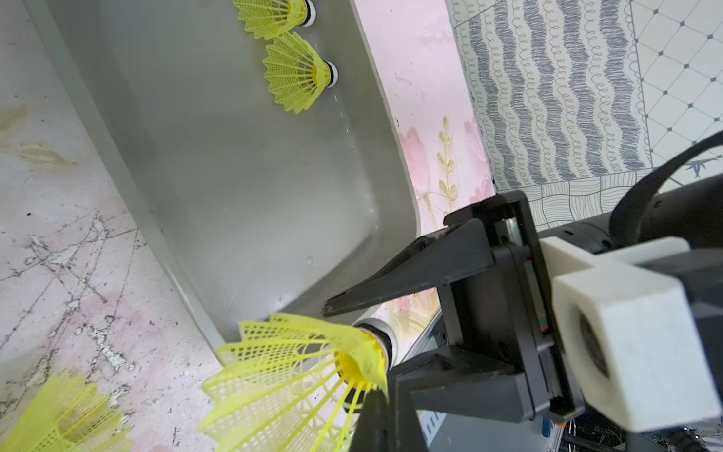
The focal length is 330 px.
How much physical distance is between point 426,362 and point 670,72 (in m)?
0.62

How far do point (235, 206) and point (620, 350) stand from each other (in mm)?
292

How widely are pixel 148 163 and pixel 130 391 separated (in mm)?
156

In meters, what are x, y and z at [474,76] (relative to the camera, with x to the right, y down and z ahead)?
(0.245, -0.301, 0.688)

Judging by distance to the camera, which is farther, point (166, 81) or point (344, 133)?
point (344, 133)

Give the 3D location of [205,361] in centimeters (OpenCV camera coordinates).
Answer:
(-12.7, 10.5, 28.2)

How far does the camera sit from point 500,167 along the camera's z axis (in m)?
0.73

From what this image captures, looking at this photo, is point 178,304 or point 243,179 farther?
point 243,179

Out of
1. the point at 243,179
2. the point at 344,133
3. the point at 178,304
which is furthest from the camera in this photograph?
the point at 344,133

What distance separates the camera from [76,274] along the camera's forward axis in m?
0.23

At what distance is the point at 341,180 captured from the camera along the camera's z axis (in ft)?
1.28

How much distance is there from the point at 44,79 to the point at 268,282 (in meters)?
0.20

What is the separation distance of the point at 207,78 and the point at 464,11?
0.57 m

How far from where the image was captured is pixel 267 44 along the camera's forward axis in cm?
33.5

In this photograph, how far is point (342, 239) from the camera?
385mm

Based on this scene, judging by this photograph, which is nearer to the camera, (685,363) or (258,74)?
(685,363)

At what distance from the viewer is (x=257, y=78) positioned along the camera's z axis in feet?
1.07

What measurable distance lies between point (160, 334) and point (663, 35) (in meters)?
0.74

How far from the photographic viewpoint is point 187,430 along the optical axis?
27.1cm

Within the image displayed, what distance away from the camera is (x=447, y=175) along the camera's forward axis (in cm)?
55.4

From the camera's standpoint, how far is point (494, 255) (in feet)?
0.47

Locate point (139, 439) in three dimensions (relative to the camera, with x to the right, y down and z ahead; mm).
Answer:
(-159, 144, 250)

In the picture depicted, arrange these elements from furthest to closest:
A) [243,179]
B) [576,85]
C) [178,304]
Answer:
1. [576,85]
2. [243,179]
3. [178,304]
